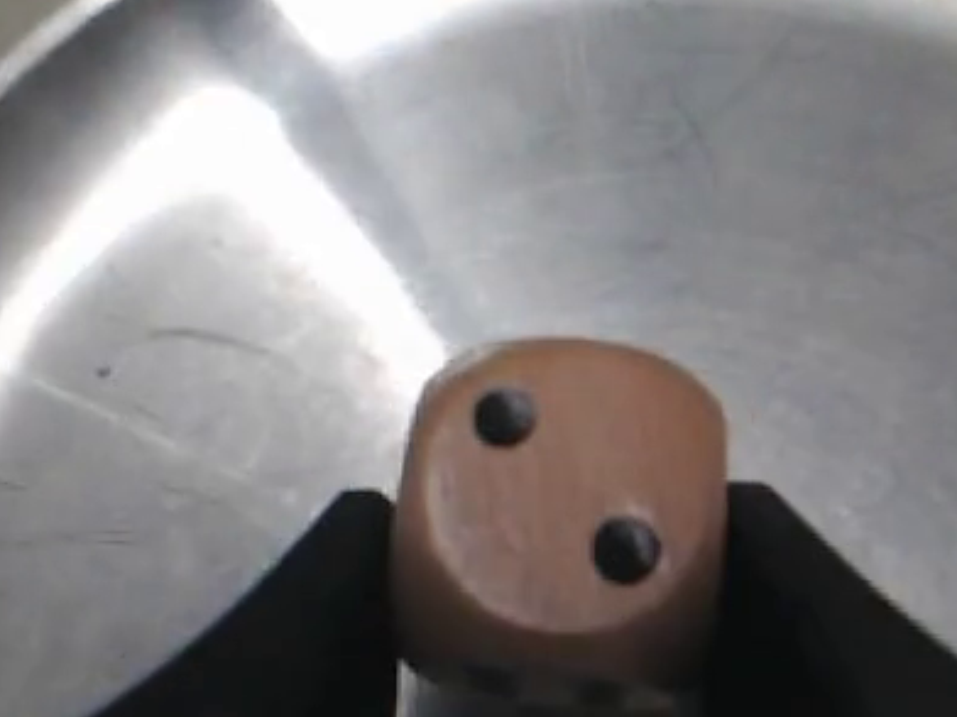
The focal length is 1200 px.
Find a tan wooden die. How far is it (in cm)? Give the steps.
Pixel: (561, 520)
Edges: (544, 675), (580, 339)
Size in the image = √((580 − 544)² + (675 − 339)²) = 338 px
True size ≈ 2.9 cm
Distance from the camera = focal length × true size / size in the image = 1200 × 2.9 / 338 = 10.3 cm
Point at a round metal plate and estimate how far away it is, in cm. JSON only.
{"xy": [909, 174], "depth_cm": 16.6}
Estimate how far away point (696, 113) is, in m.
0.172
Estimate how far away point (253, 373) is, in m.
0.160
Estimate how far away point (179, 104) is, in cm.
17.6
